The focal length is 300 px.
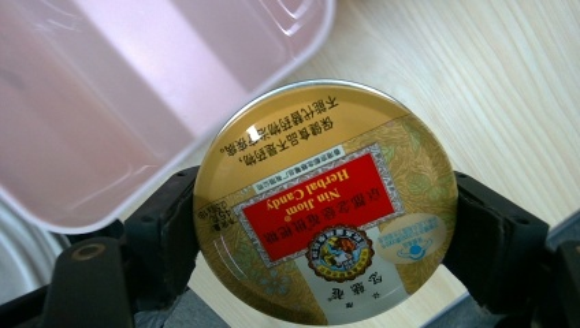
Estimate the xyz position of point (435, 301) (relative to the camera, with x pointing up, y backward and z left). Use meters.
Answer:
(-0.136, -0.292, -0.144)

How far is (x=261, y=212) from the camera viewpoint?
2.75 inches

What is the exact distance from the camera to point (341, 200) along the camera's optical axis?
0.224ft

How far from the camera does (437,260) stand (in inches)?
2.89

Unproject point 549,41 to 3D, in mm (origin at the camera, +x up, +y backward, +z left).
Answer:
(105, -255, -224)

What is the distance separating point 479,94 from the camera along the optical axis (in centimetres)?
25.9

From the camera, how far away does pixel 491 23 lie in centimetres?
24.8

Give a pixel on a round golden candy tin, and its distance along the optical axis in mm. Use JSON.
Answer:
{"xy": [327, 204], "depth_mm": 69}

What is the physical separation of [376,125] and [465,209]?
0.102 ft

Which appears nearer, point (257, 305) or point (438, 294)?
point (257, 305)

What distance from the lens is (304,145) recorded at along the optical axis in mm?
65

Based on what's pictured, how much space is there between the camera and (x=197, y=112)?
242 millimetres

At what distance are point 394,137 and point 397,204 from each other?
16mm

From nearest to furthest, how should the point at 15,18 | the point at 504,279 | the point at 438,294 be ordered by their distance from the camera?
the point at 504,279 → the point at 15,18 → the point at 438,294

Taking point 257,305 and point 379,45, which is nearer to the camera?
point 257,305

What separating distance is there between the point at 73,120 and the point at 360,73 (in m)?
0.236

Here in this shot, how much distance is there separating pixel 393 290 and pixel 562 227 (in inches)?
12.56

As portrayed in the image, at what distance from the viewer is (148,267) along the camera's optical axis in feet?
0.206
